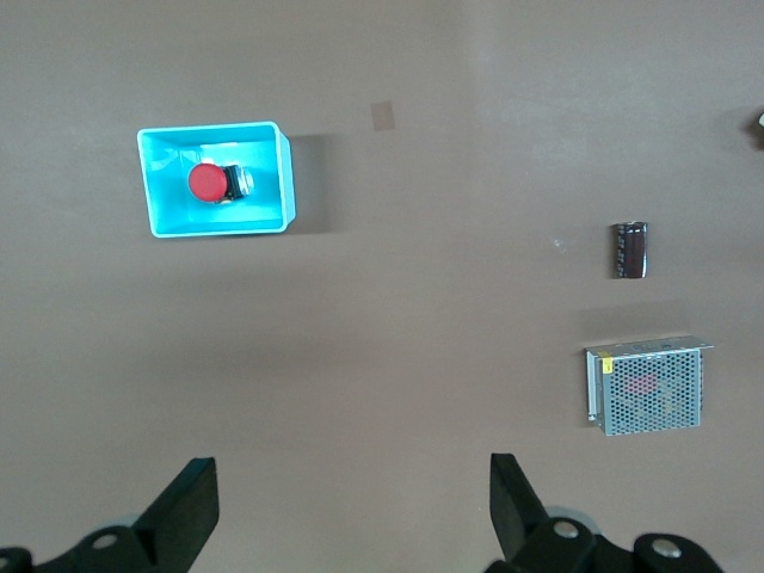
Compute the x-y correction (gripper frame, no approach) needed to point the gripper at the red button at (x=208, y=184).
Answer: 166 mm to the left / 142 mm up
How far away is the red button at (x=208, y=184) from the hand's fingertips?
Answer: around 376 mm
